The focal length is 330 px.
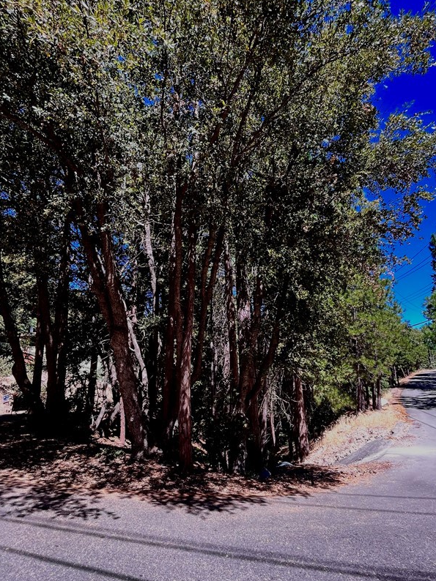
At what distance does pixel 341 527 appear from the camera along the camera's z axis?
4222 mm

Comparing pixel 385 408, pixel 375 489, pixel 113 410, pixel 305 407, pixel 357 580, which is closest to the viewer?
pixel 357 580

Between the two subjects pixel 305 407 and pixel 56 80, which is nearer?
pixel 56 80

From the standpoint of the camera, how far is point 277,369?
10.4 meters

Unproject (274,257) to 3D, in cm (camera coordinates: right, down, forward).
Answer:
(118, -63, 676)

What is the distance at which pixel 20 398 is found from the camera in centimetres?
1222

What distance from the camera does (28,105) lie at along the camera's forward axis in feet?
19.1

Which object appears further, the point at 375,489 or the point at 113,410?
the point at 113,410

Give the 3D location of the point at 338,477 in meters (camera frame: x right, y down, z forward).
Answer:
(3.14, 4.88, 7.92)

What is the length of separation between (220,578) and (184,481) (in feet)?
12.2

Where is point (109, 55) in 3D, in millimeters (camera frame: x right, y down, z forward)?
(-1530, -3311, 5081)

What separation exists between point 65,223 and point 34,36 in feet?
13.0

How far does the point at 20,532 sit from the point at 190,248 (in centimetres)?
562

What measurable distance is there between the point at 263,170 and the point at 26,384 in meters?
9.01

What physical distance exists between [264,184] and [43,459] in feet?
26.0

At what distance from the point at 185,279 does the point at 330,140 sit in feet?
16.6

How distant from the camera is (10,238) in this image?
7.52 meters

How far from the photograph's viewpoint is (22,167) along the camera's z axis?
7.29m

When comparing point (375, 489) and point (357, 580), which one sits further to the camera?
point (375, 489)

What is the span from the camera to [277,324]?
813 cm

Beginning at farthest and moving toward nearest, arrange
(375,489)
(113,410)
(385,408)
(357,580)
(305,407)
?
(385,408)
(305,407)
(113,410)
(375,489)
(357,580)

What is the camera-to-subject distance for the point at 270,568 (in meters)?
3.06

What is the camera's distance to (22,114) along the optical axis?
6164 mm
